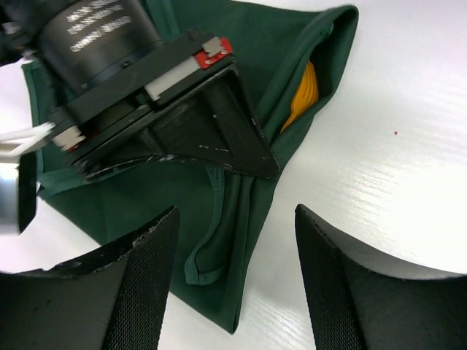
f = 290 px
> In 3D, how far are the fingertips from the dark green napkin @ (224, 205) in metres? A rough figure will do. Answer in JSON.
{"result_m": 0.06}
